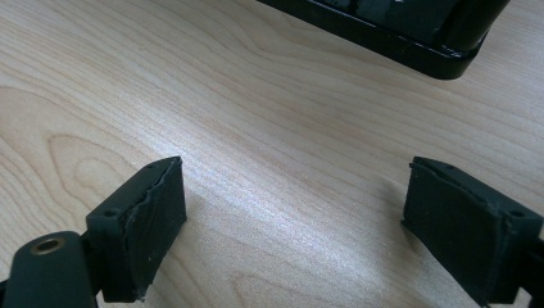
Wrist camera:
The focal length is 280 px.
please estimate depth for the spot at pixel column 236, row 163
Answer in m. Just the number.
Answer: 0.111
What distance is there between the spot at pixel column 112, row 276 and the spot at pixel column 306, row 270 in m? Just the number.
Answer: 0.058
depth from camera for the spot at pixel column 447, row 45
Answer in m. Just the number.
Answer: 0.124
